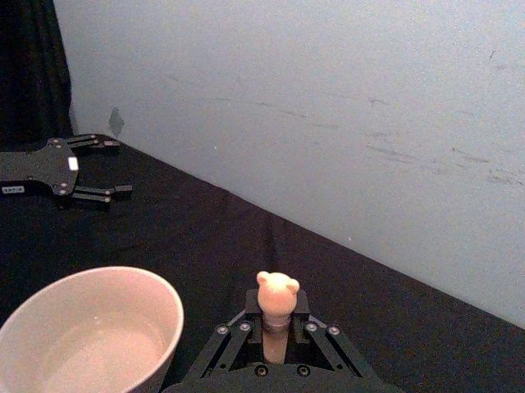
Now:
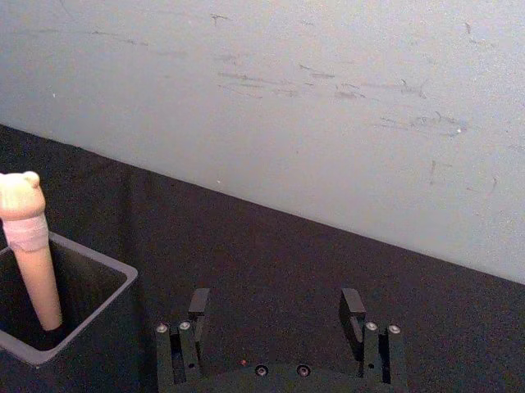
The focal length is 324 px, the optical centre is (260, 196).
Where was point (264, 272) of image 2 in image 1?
[400, 339]
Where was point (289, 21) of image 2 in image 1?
[447, 109]
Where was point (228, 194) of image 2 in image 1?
[357, 251]
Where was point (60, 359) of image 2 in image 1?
on the gripper
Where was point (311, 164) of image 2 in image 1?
[451, 237]
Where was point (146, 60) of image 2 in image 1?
[301, 129]
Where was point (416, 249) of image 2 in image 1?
out of view
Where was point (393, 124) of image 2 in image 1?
out of view
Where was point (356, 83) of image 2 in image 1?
[514, 170]
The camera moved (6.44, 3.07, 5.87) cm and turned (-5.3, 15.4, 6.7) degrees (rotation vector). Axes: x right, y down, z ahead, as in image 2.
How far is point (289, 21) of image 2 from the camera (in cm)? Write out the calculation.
Same point in image 1: (447, 109)
Lens distortion: small
Corrected for the turn = (447, 109) rotated by (5.3, -15.4, -6.7) degrees = (336, 72)
Shift in y = 72 - 21 = 51 px
Pixels from centre = 72 - 196 = -124 px
Depth = (focal length * move down - pixels from centre * move ahead) / shift = (324 * 3.07 - (-124) * 5.87) / 51 = (994.68 - (-727.88)) / 51 = 1722.56 / 51 = 33.8 cm
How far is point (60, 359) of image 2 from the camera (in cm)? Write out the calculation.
Same point in image 1: it moves with the camera, so can't triangulate
Estimated depth: about 11.3 cm
